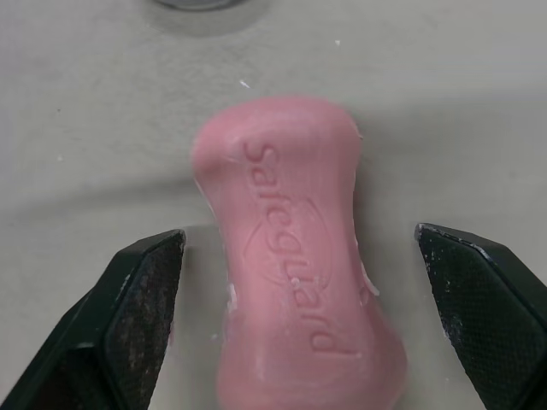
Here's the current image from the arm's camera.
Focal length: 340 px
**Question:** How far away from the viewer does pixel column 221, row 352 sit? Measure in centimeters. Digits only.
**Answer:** 8.4

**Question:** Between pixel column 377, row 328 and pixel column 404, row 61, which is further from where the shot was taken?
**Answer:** pixel column 404, row 61

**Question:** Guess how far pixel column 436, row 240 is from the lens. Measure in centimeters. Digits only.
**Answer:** 8.7

